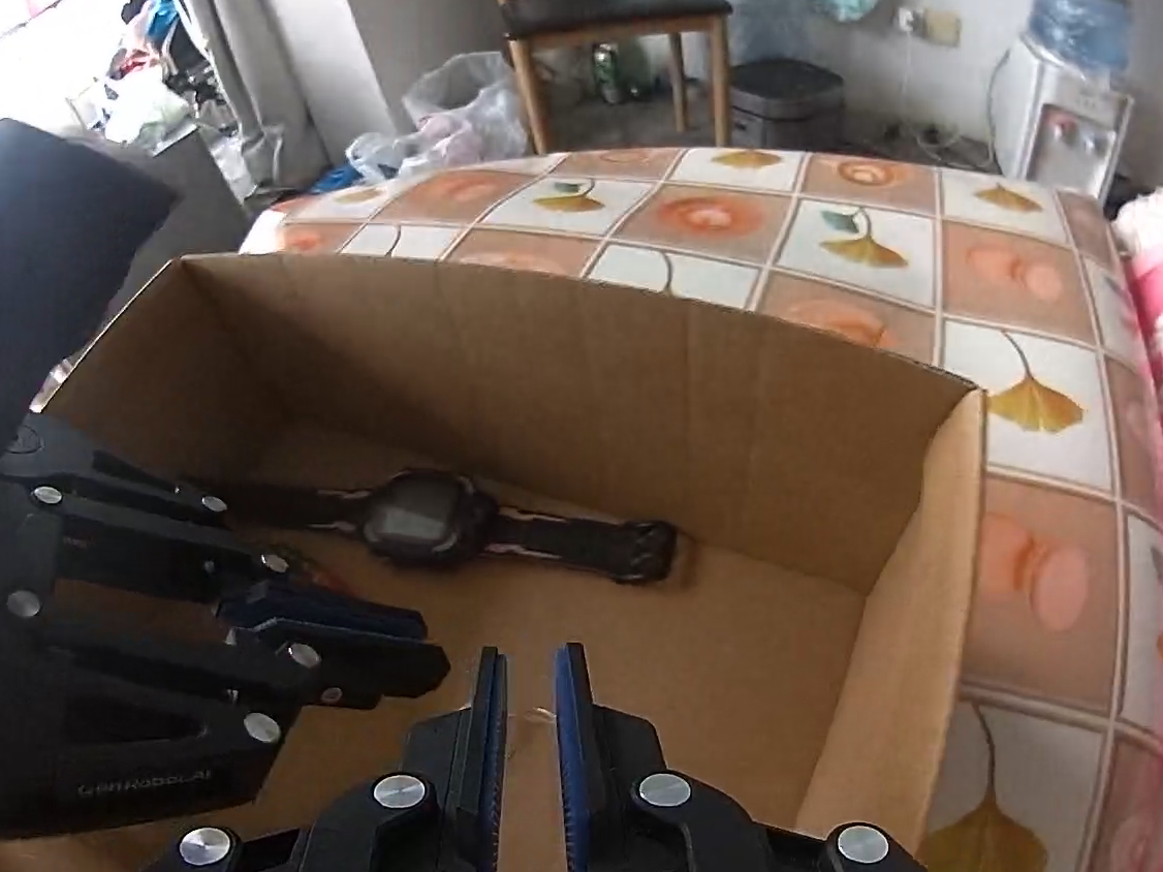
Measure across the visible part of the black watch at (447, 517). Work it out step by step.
Actual span ≈ 3.8 cm
Opposite edges: (444, 567), (451, 473)
Span in the image = √((451 - 444)² + (567 - 473)²) = 94 px
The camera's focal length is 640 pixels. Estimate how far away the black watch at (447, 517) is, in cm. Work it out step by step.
Distance from the camera = focal length · actual span / span in the image = 640 · 3.8 / 94 = 25.9 cm
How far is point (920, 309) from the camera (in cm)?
27.1
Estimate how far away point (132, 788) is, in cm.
8.2
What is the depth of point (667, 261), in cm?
32.5
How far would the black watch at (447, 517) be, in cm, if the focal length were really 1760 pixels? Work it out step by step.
Distance from the camera = focal length · actual span / span in the image = 1760 · 3.8 / 94 = 71.1 cm
